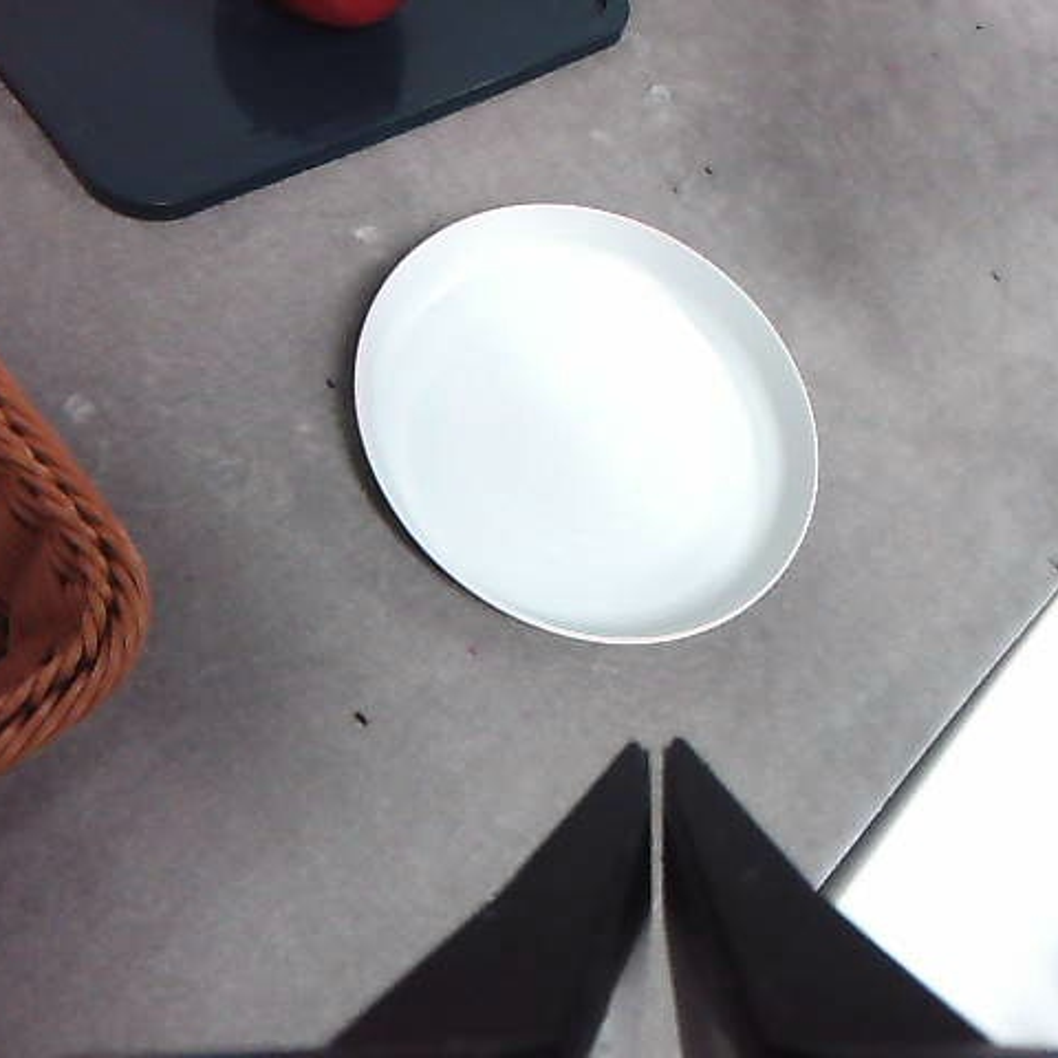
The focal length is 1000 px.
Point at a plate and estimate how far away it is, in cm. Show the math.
Location: (587, 422)
Opposite edges: (358, 424), (814, 424)
Apparent size = 814 - 358 = 456 px
True size ≈ 18.7 cm
Depth = focal length * true size / apparent size = 1000 * 18.7 / 456 = 41.0 cm
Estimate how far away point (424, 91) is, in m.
0.425
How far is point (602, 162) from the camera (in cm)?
45.8
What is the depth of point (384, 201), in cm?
40.5
